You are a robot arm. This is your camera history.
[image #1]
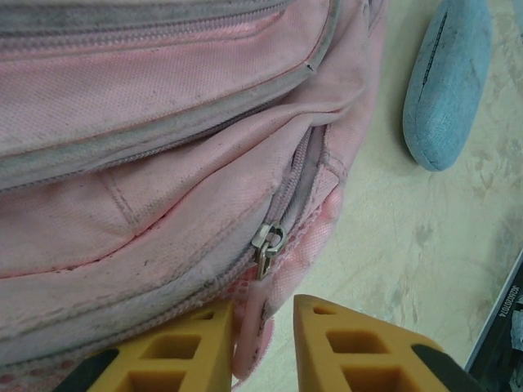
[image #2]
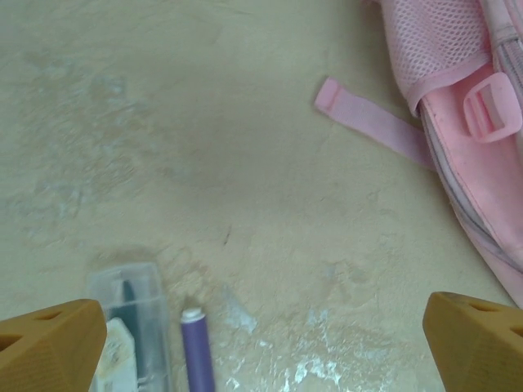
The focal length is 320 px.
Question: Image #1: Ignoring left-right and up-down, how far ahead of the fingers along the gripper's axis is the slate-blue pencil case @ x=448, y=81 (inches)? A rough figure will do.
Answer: Around 6 inches to go.

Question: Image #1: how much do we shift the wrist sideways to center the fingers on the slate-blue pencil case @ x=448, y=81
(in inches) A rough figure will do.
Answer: Estimate: 5 inches right.

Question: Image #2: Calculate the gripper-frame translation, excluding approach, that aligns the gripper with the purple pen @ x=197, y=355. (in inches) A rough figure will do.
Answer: Correction is 2 inches left and 4 inches down.

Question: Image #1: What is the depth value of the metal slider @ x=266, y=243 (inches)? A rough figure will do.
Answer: Close to 3 inches.

